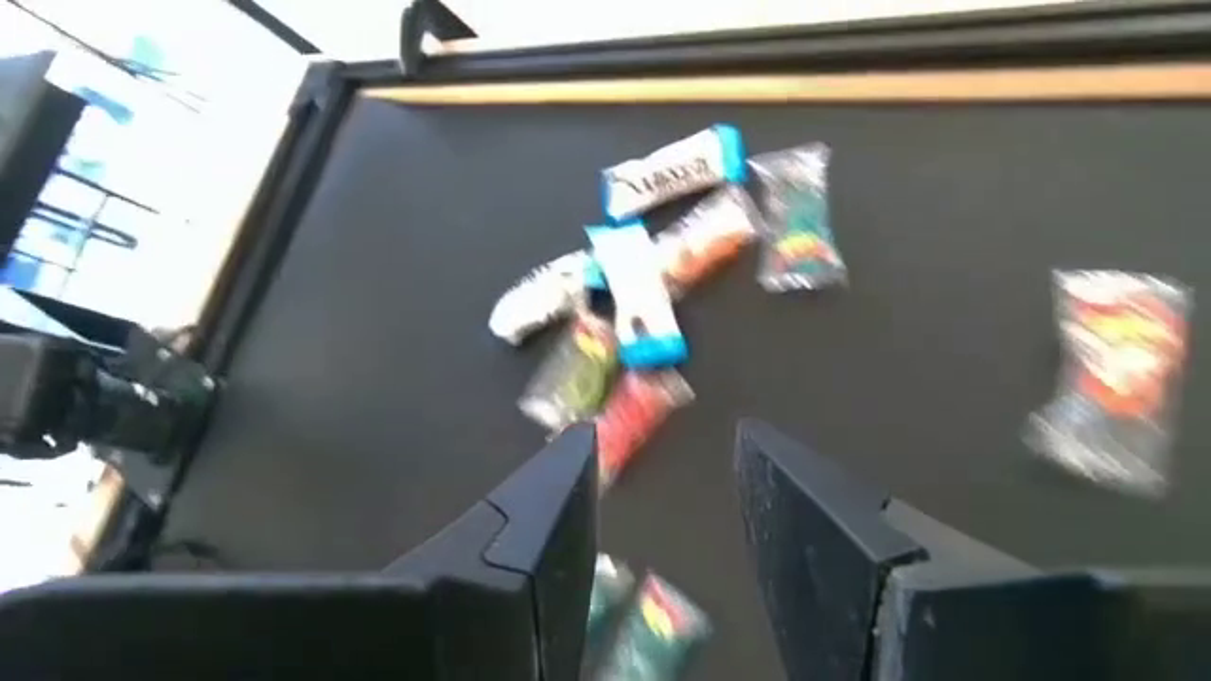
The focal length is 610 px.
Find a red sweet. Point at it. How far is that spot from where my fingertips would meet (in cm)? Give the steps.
Where the fingertips would meet: pixel (676, 445), depth ≈ 10.9 cm
Red sweet: pixel (1109, 369), depth ≈ 22.4 cm
Ahead = object depth − fingertip depth = 22.4 − 10.9 = 11.5 cm
Right of the fingertips ≈ 17.2 cm
Down from the fingertips ≈ -0.8 cm
Straight-line distance = √(ahead² + right² + down²) = √(11.5² + 17.2² + (-0.8)²) = 20.7 cm
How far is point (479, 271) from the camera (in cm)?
42.7
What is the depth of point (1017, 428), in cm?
24.0
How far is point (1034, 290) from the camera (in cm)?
25.1
